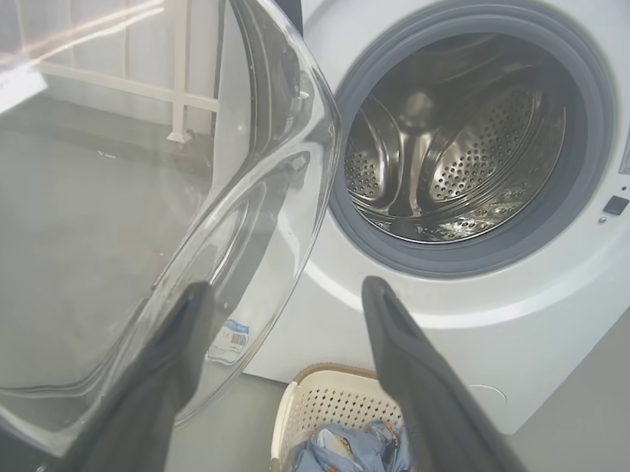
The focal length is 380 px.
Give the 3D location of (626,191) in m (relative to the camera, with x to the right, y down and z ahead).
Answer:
(0.361, -0.051, 0.451)

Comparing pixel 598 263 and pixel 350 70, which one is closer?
pixel 350 70

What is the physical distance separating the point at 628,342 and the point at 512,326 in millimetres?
703

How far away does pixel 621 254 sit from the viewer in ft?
1.567

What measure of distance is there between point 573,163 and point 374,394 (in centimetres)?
41.1

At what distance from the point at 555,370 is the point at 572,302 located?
0.452 feet

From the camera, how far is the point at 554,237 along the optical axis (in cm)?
49.6

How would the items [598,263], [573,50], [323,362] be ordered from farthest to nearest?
1. [323,362]
2. [598,263]
3. [573,50]

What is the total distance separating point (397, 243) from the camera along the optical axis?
1.775ft

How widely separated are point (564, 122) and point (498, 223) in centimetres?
14.3

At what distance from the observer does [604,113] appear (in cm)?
40.4

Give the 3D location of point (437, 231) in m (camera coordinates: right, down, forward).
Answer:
(0.165, -0.007, 0.530)

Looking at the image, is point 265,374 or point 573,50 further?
point 265,374

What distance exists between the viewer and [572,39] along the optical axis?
36.5 cm

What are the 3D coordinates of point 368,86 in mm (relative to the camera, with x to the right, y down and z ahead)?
(56, -158, 404)

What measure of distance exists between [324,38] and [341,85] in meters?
0.049

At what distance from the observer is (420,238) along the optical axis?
53.6 centimetres

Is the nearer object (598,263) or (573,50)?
(573,50)

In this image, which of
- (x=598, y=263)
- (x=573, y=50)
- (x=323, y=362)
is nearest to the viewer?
(x=573, y=50)

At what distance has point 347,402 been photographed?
607 millimetres

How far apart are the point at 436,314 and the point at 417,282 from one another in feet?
0.213

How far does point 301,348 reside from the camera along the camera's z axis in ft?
2.008

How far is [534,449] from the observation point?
68.9cm
